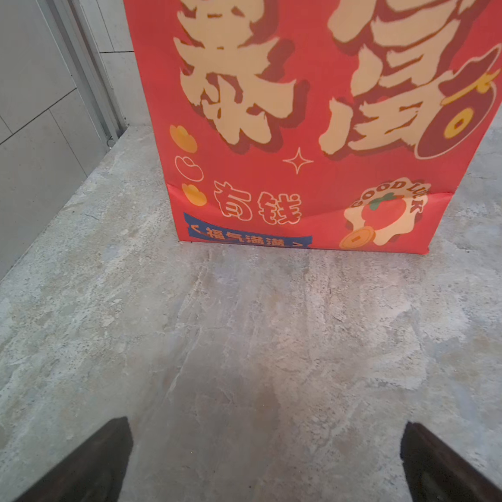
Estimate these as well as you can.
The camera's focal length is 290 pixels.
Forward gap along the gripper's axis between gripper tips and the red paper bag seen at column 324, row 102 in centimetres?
Estimated 11.3 centimetres.
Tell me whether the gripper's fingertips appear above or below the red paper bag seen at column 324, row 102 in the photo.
The gripper's fingertips appear below the red paper bag seen at column 324, row 102 in the photo.
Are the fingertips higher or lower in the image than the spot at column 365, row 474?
In the image, the fingertips appear higher than the spot at column 365, row 474.
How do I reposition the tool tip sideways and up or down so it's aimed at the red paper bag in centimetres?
Needs 3.3 centimetres right and 9.1 centimetres up to point at the red paper bag.
